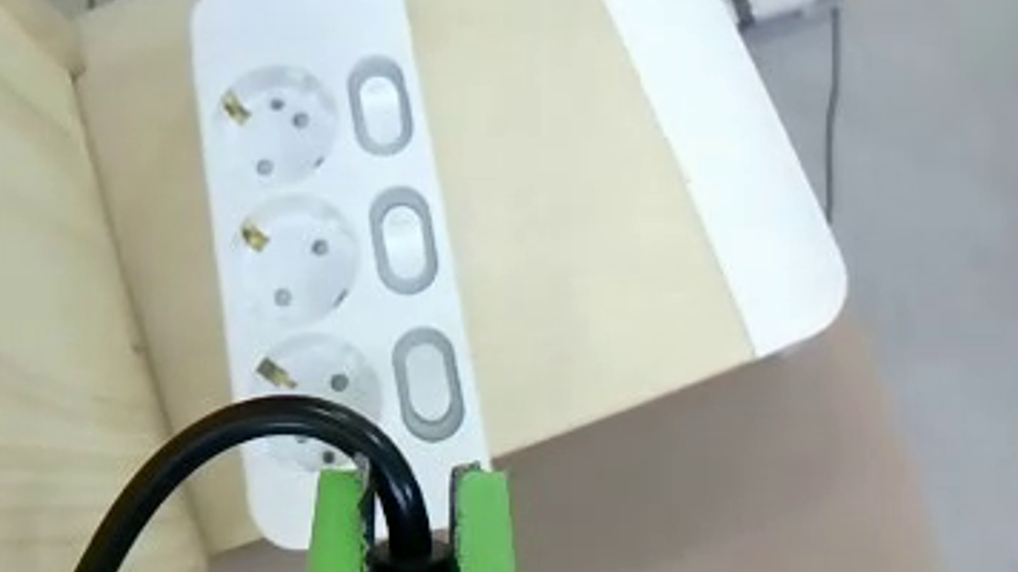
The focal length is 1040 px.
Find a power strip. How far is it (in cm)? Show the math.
Pixel: (318, 187)
Edges: (217, 272), (448, 231)
Apparent size = sqrt((448 - 217)**2 + (272 - 231)**2) = 235 px
True size ~ 7.1 cm
Depth = focal length * true size / apparent size = 1040 * 7.1 / 235 = 31.4 cm
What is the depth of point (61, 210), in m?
0.301
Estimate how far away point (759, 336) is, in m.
0.321
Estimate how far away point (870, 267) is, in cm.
126.0
